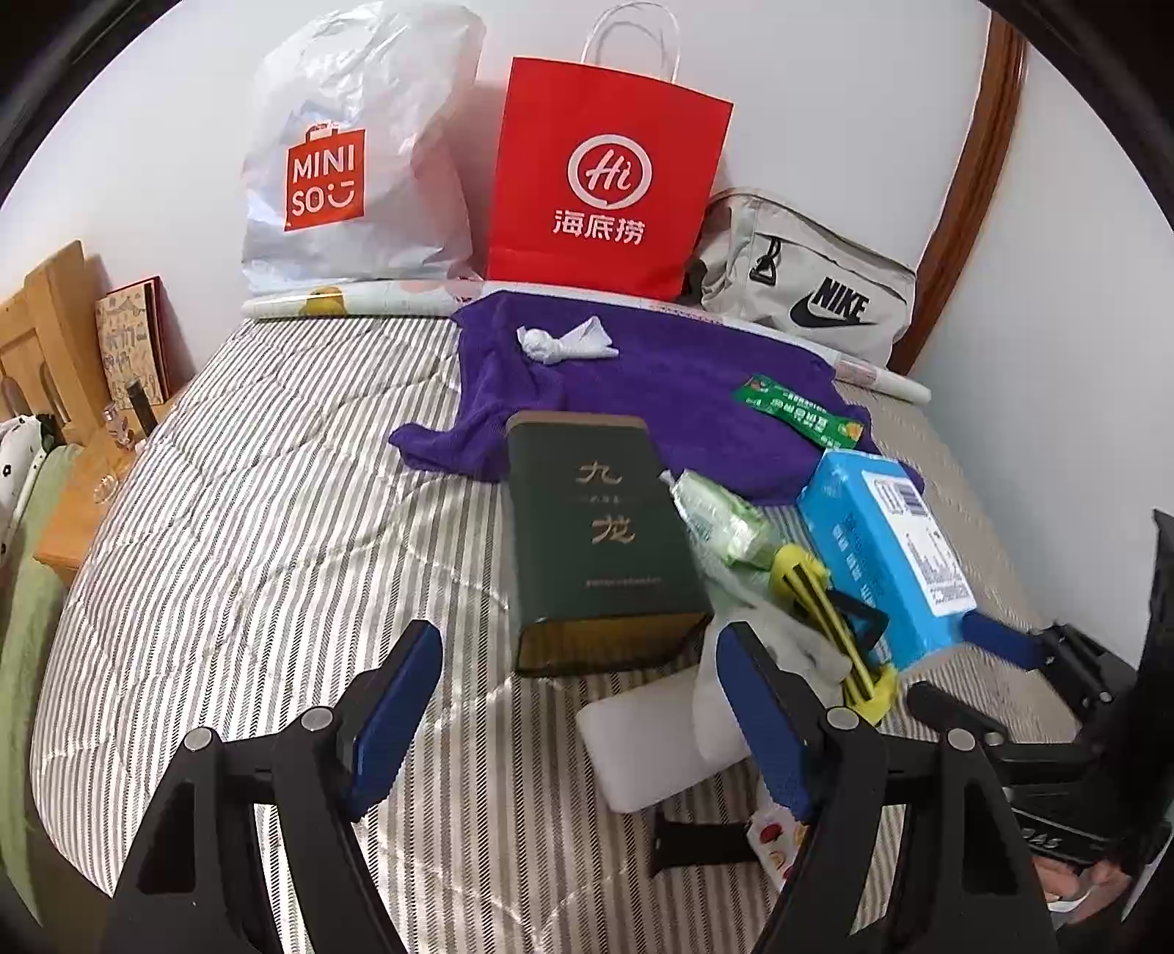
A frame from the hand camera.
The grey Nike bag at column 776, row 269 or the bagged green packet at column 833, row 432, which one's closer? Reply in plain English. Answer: Looking at the bagged green packet at column 833, row 432 and the grey Nike bag at column 776, row 269, the camera sits closer to the bagged green packet.
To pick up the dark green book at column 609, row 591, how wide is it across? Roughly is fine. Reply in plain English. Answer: Measured across, the dark green book at column 609, row 591 comes to 8 cm.
